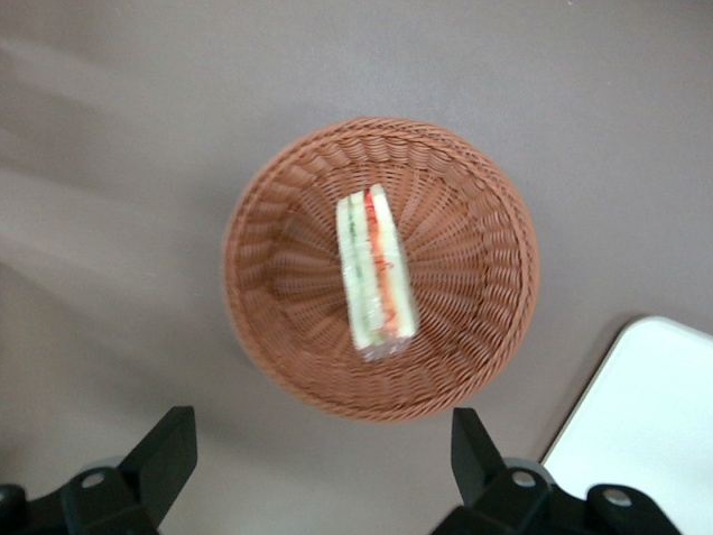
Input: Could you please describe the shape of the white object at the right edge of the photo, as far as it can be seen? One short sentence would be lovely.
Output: The visible part looks like a flat rectangle with a rounded corner.
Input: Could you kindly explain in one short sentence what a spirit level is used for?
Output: A spirit level is used to check whether a surface is perfectly horizontal or vertical.
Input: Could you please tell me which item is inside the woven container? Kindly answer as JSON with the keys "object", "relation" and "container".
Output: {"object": "sandwich", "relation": "in", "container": "basket"}
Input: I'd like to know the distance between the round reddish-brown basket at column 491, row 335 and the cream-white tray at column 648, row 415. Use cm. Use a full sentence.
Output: The distance separating the round reddish-brown basket at column 491, row 335 and the cream-white tray at column 648, row 415 is roughly 22.6cm.
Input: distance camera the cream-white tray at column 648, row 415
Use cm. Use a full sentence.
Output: From the lens, the cream-white tray at column 648, row 415 is about 47.9cm away.
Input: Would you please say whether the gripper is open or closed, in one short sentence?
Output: The gripper is open, with its two black fingers spread apart.
